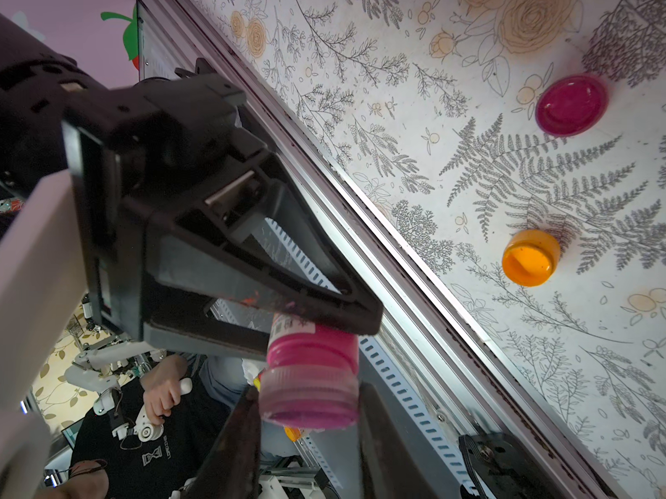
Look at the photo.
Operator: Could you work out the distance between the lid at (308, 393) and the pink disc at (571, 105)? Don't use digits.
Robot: twenty-one centimetres
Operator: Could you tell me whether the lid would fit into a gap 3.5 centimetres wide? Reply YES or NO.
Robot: YES
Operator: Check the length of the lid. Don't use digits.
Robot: three centimetres
